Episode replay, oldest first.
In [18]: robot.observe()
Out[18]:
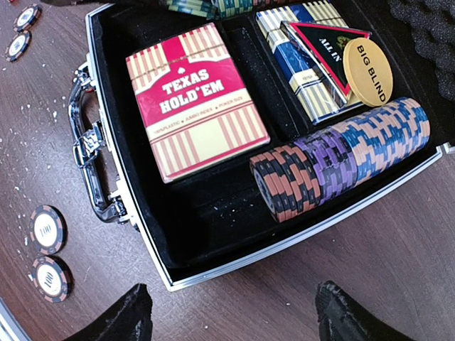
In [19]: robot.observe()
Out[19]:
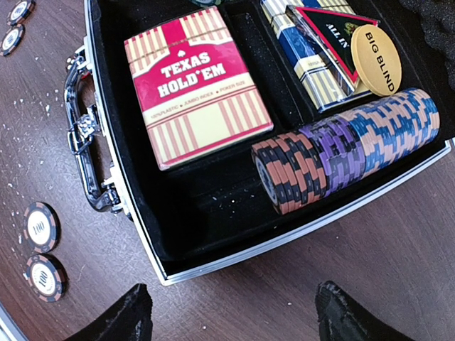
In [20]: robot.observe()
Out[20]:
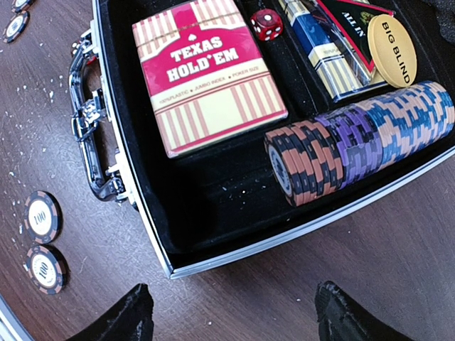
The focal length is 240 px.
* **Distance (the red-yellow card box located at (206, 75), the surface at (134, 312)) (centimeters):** 11.5
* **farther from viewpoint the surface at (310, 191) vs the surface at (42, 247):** surface at (42, 247)
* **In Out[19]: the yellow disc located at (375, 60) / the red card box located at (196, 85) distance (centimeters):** 10.8
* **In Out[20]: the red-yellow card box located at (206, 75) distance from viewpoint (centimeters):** 12.0
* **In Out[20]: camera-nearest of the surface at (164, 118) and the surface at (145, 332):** surface at (145, 332)
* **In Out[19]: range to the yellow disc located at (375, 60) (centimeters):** 11.7
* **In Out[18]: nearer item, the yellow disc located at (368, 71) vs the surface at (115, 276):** yellow disc located at (368, 71)
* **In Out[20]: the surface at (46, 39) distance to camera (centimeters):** 15.0
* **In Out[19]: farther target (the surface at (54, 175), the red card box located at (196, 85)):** surface at (54, 175)
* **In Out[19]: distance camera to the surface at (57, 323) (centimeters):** 13.7
